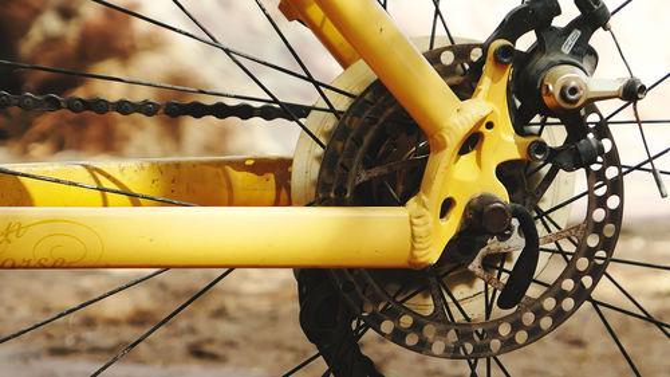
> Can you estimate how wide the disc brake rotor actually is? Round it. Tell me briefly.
The span of the disc brake rotor from edge to edge is 16 centimetres.
